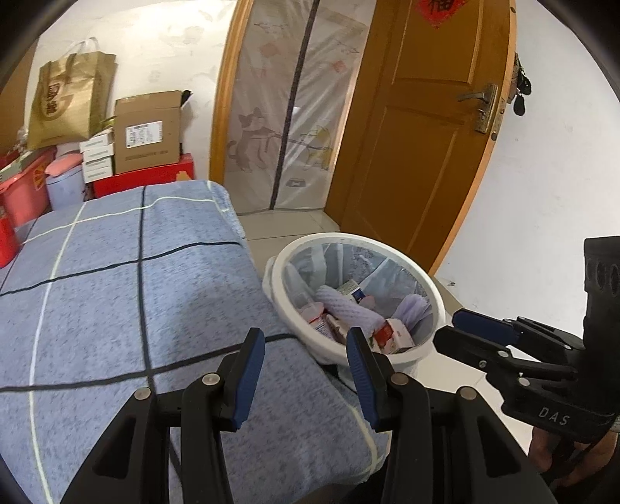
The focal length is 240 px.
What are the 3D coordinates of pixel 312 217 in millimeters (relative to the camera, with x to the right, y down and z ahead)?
(37, -363, 1600)

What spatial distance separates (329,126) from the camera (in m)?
1.293

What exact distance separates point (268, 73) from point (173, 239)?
1176 millimetres

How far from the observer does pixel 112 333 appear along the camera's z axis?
0.172 m

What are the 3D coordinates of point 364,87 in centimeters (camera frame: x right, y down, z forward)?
(33.5, -108.0, 106.2)

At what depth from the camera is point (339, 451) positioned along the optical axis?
14.9cm

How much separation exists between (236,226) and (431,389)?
0.404 m

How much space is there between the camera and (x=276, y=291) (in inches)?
10.46

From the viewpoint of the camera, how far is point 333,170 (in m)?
1.528

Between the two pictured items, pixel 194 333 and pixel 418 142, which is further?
pixel 418 142

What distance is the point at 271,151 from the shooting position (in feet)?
4.128

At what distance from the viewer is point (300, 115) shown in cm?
117.2

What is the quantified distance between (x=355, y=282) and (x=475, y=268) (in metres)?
0.892

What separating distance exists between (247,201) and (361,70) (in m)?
1.121

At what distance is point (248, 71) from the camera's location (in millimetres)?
873

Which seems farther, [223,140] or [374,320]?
[223,140]

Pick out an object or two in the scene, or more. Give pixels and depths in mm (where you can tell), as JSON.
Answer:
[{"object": "white trash bin", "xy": [436, 306], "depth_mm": 298}, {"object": "plastic curtain", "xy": [294, 108], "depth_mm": 1125}, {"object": "paper bag", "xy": [70, 106]}, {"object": "open wooden door", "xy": [422, 127], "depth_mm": 724}, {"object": "blue checked cloth", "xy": [116, 294], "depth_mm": 207}]

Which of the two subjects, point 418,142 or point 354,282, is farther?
point 418,142
